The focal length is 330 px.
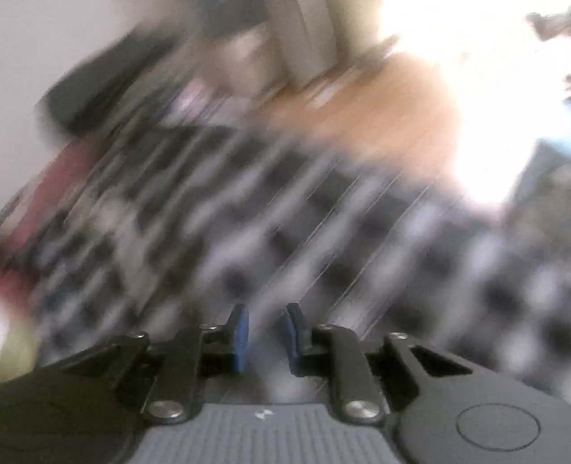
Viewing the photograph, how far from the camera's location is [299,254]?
0.965 feet

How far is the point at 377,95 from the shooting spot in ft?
4.493

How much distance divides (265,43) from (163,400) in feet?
5.209

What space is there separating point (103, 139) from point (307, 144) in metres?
0.316

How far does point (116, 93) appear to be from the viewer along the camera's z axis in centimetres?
43.0

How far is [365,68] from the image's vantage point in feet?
5.130

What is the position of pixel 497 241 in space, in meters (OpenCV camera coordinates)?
(0.183, 0.006, 0.246)

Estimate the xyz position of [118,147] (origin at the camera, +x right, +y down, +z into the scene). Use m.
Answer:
(-0.272, -0.142, 0.489)

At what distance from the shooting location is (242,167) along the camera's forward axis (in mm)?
400

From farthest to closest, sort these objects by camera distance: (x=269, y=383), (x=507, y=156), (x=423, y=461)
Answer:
(x=507, y=156) > (x=269, y=383) > (x=423, y=461)

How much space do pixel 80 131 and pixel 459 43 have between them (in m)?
2.076

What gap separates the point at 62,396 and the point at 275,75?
5.396ft

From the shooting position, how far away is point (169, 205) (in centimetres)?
39.6

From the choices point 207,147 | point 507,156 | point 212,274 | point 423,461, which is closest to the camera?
point 423,461

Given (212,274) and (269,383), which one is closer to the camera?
(269,383)

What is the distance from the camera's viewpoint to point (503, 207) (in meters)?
0.840

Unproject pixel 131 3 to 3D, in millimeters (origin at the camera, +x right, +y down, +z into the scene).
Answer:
(-633, -990, 1073)

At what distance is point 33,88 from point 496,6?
2.942 m

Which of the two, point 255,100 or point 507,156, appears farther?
point 255,100

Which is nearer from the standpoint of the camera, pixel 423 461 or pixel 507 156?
pixel 423 461

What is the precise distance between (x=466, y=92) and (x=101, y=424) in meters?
1.617

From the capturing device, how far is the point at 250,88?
4.705 feet

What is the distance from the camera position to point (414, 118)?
120.6 cm
